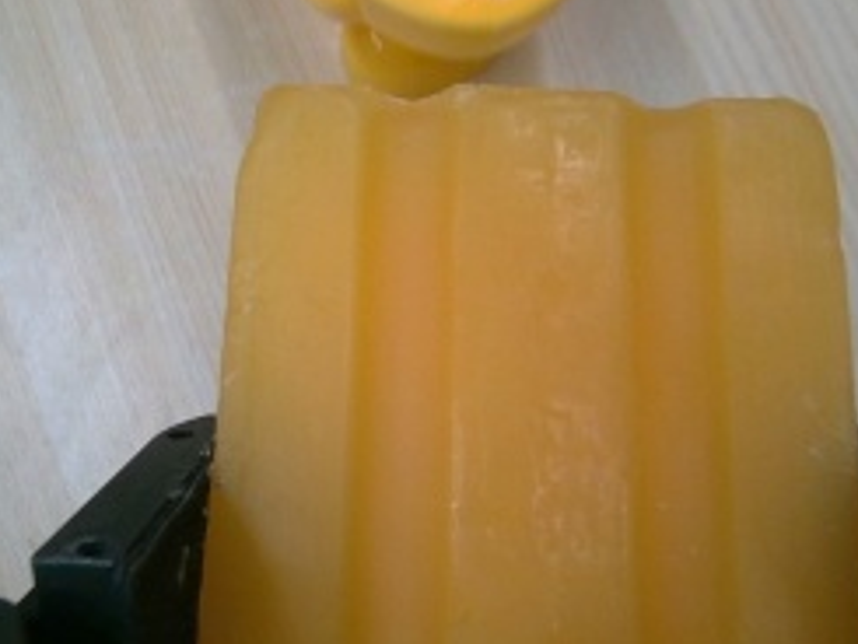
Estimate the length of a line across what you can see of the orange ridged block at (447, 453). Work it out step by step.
Real span ≈ 6.6 cm
Endpoints: (218, 453), (856, 453)
Span in the image = 856 − 218 = 638 px
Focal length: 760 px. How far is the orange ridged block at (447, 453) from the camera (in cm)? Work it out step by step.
Distance = focal length × real span ÷ span in the image = 760 × 6.6 ÷ 638 = 7.9 cm
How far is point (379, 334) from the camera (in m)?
0.080
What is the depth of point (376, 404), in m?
0.079
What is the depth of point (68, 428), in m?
0.178
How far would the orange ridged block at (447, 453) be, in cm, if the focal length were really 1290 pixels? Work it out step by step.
Distance = focal length × real span ÷ span in the image = 1290 × 6.6 ÷ 638 = 13.3 cm
